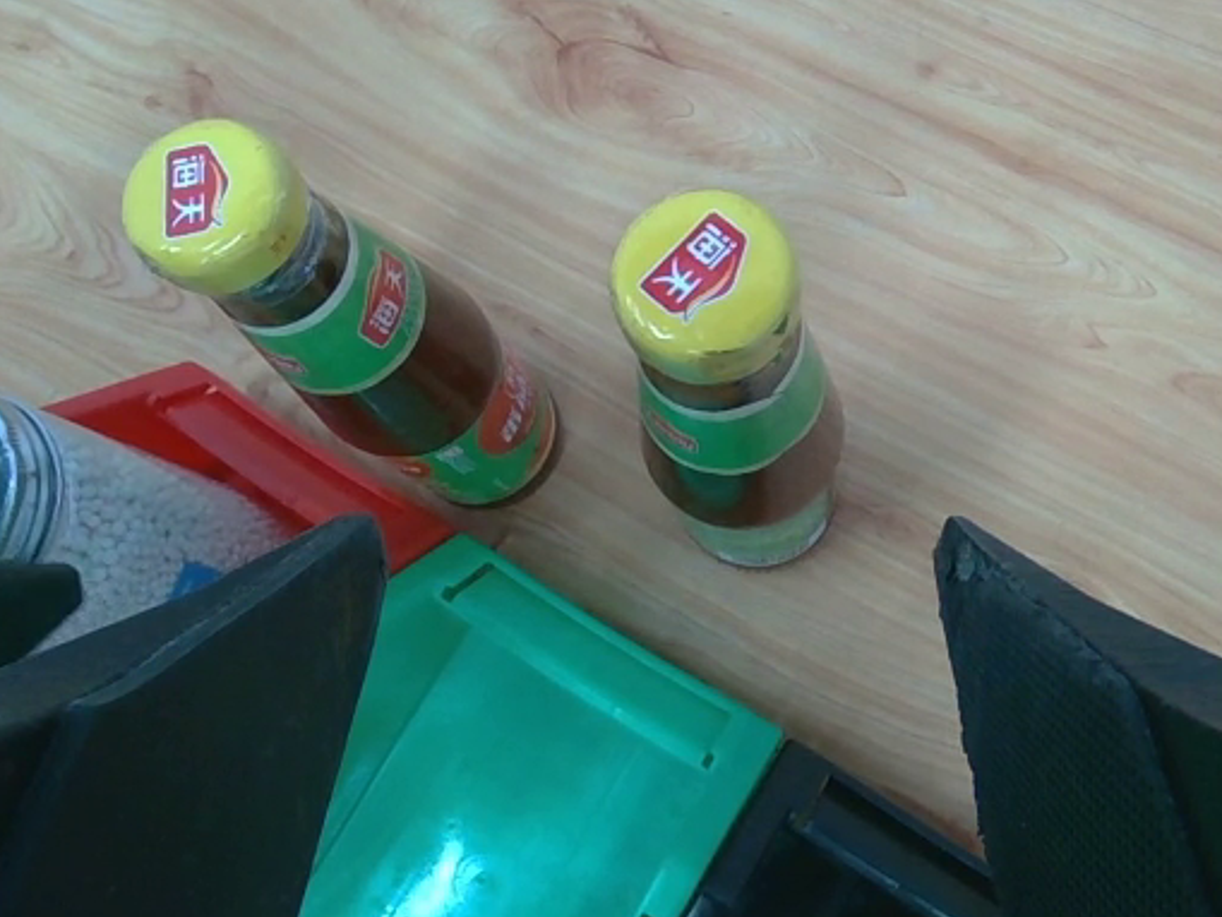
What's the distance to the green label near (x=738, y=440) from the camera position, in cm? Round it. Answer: approx. 21 cm
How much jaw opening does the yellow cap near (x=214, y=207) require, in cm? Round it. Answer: approx. 3 cm
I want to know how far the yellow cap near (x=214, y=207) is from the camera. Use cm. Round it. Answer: approx. 19 cm
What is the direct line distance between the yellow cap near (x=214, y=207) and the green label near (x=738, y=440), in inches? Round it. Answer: approx. 4 in
